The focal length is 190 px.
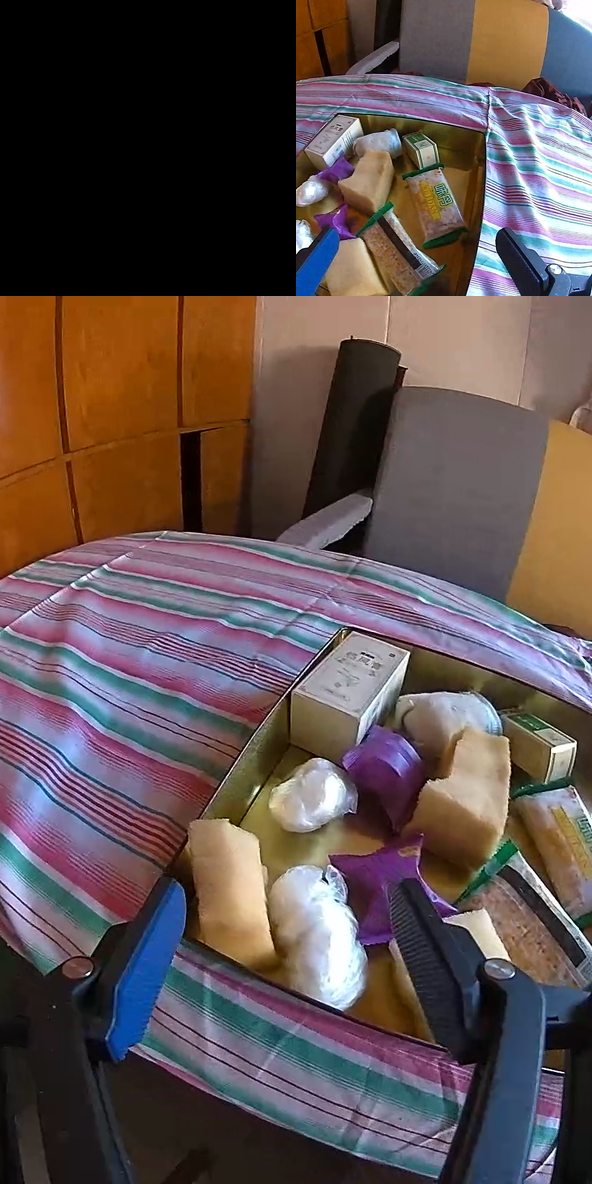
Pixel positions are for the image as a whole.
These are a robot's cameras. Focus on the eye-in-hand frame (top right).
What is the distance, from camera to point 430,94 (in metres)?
0.46

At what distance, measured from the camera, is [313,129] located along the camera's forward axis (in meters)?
0.35

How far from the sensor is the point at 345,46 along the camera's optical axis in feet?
3.48

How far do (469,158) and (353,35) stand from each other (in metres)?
1.38

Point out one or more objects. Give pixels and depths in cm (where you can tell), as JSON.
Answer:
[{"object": "cardboard cartons", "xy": [335, 141], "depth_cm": 26.5}, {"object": "shallow gold metal tin", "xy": [475, 179], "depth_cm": 29.1}, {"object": "striped cloth", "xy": [556, 173], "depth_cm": 32.6}, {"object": "film-wrapped wafer packs", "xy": [437, 200]}, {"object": "tan sponge blocks", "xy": [368, 182], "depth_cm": 22.9}]

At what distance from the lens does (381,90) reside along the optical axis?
1.535ft

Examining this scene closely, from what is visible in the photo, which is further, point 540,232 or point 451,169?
point 451,169

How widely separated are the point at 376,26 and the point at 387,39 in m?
0.13

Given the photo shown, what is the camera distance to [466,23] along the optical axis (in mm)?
787

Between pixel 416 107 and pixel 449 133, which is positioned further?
pixel 416 107

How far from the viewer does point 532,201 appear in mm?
270

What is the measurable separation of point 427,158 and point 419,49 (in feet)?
2.76

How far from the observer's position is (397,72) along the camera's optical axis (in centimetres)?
96.7

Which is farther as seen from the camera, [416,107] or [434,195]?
[416,107]

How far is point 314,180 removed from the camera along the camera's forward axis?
225mm

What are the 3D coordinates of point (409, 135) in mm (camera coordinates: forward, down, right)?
(307, -21, -56)

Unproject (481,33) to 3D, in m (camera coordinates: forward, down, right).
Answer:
(0.799, -0.573, 0.204)

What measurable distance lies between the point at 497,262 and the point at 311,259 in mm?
217
